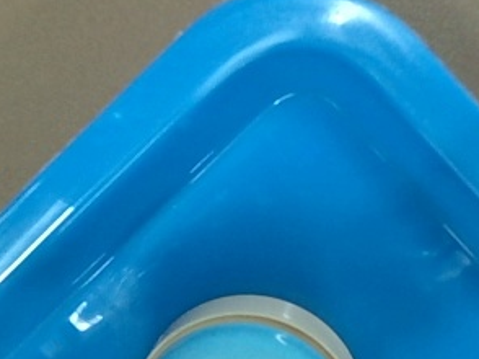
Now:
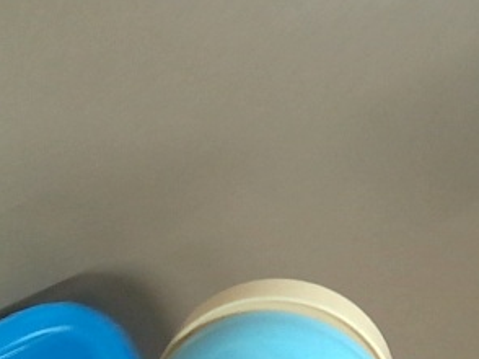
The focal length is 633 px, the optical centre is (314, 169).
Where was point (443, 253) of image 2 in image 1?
out of view
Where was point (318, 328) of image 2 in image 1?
moved
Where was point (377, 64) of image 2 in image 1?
out of view
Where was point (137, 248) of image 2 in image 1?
out of view
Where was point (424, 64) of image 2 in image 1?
out of view
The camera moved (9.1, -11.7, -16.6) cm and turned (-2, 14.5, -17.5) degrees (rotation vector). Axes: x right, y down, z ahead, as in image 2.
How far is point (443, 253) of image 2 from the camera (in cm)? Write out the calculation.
Match in image 1: out of view, so can't triangulate
Estimated depth ≈ 36.5 cm
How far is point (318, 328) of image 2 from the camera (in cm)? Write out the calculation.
Match in image 1: it moved, so can't triangulate
Estimated depth ≈ 13.5 cm
